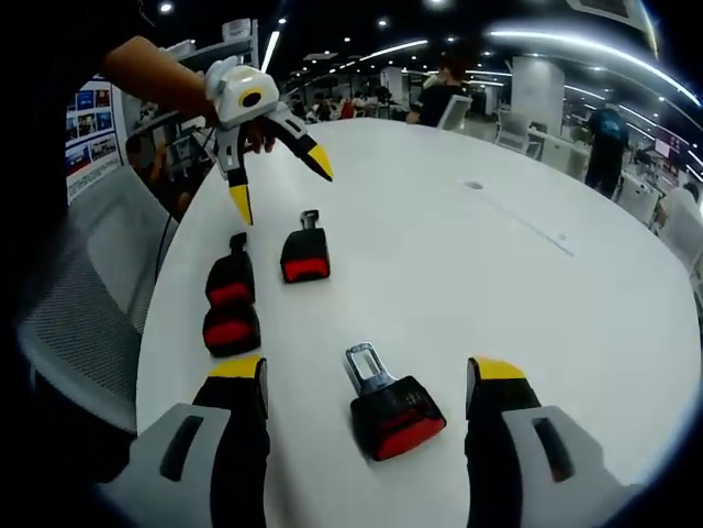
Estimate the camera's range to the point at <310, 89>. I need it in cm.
494.0 cm.

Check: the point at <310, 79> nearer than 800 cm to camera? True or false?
True.

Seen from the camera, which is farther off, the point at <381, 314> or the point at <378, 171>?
The point at <378, 171>.

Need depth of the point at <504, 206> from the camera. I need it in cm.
35.4 cm.

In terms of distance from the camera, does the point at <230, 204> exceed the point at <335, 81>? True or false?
False.

